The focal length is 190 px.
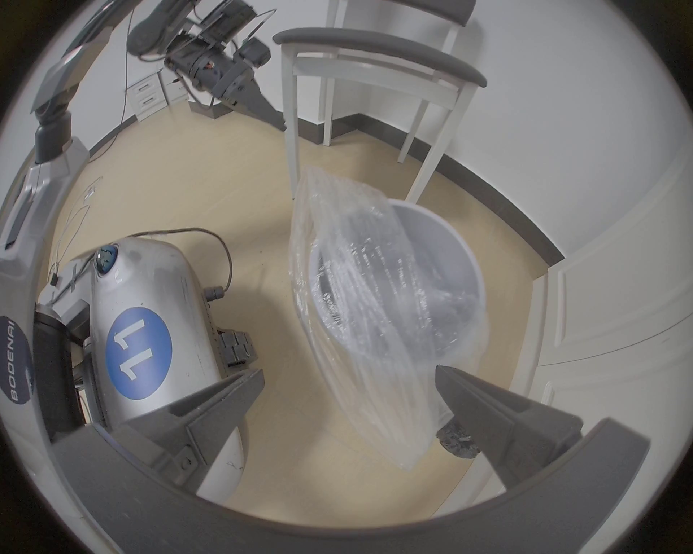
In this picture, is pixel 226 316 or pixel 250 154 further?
pixel 250 154

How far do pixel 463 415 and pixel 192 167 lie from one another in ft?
3.407

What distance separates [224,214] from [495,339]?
900 millimetres

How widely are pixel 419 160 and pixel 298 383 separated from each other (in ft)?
3.197

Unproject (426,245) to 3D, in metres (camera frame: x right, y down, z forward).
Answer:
(0.123, -0.052, 0.270)

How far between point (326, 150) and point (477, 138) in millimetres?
619

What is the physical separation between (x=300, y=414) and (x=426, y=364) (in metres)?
0.303

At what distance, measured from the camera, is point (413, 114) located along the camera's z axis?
0.601 m

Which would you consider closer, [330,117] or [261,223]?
[261,223]

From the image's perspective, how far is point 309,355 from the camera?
0.378 meters

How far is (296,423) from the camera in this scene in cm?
31.6

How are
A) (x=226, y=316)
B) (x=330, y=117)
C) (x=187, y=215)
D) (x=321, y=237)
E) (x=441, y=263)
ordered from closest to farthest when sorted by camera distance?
(x=321, y=237) → (x=441, y=263) → (x=226, y=316) → (x=187, y=215) → (x=330, y=117)

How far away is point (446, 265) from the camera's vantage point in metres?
0.257

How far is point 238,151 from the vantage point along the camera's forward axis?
2.096ft

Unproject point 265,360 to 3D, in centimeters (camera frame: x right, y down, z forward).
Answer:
(-17.2, 17.3, 36.0)

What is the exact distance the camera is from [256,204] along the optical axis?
1.722 feet

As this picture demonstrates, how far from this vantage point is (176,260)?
188 millimetres

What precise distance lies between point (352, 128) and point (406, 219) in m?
0.843

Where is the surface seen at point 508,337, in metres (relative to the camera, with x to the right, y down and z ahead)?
(0.506, 0.180, 0.448)

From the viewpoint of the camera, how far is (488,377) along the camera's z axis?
1.292 feet

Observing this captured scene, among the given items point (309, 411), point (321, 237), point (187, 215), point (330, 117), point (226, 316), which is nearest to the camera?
point (321, 237)

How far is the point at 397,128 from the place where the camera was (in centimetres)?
68.8

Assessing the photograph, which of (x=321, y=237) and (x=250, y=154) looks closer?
(x=321, y=237)
